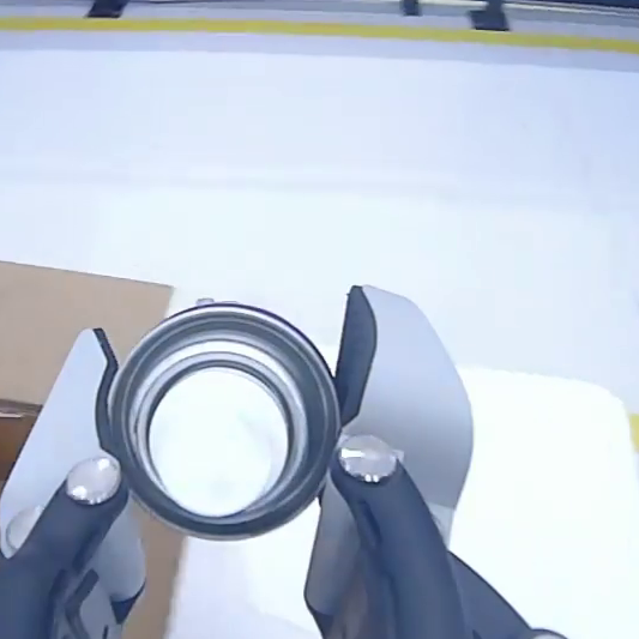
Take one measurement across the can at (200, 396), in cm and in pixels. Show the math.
True size ≈ 4.2 cm
Opposite edges: (143, 339), (308, 504)
Apparent size = √((308 − 143)² + (504 − 339)²) = 233 px
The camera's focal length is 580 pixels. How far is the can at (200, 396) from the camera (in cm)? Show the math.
Distance = focal length × true size / apparent size = 580 × 4.2 / 233 = 10.5 cm
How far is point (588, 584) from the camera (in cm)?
47.1
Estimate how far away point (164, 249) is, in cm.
152.3
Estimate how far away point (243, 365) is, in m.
0.11
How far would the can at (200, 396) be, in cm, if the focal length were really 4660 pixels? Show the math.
Distance = focal length × true size / apparent size = 4660 × 4.2 / 233 = 84.0 cm
